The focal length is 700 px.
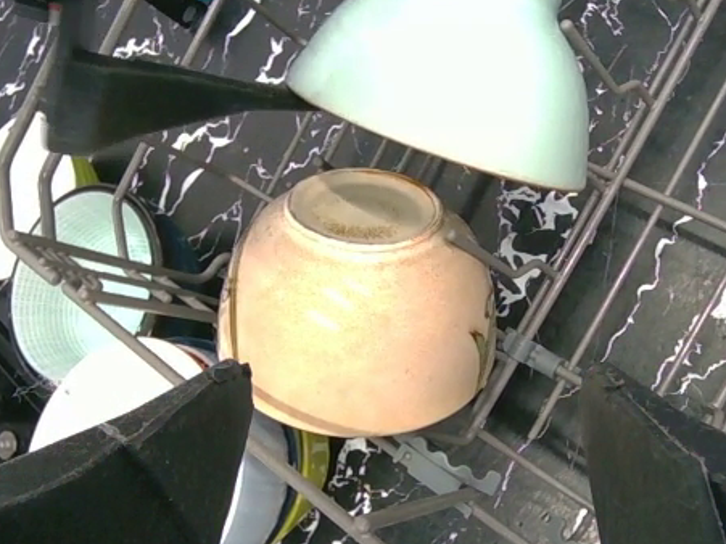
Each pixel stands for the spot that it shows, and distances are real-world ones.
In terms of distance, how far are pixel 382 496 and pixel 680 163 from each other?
232mm

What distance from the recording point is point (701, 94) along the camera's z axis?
329 mm

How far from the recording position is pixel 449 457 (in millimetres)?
360

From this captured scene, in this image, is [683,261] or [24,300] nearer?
[683,261]

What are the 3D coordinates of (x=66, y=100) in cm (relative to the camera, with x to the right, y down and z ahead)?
(-6.8, -4.0, 17.2)

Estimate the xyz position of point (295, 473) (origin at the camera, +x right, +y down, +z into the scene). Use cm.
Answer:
(-2.0, 6.3, 21.9)

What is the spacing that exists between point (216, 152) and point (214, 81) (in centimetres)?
26.3

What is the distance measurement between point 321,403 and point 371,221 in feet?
0.222

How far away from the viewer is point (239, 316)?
25.8cm

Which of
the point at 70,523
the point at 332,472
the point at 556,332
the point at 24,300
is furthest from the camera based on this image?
the point at 24,300

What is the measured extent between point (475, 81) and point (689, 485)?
0.161 m

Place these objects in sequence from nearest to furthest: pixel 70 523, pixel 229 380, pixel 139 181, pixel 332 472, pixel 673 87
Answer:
pixel 70 523 → pixel 229 380 → pixel 673 87 → pixel 332 472 → pixel 139 181

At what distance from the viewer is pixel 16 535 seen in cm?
7.2

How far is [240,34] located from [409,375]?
326mm

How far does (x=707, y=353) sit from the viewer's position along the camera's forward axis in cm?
30.7

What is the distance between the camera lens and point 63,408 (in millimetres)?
343

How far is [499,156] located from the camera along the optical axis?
0.707ft

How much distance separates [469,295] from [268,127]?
0.809 ft

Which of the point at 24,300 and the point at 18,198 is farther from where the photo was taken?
the point at 18,198

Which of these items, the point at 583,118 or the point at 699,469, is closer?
the point at 699,469

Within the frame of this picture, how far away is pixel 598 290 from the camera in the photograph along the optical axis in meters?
0.337

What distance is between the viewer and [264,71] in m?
0.470

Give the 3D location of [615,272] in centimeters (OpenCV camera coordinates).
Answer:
(12.5, 0.0, 33.4)
